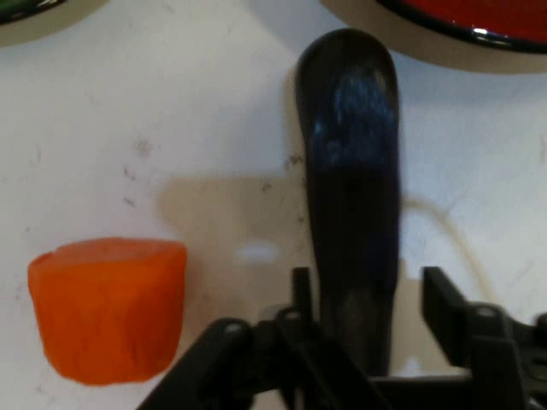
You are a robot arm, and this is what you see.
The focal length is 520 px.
the orange carrot chunk at x=109, y=310 breadth: 56 millimeters
line length the orange carrot chunk at x=109, y=310 to the dark purple eggplant at x=351, y=188: 101 millimeters
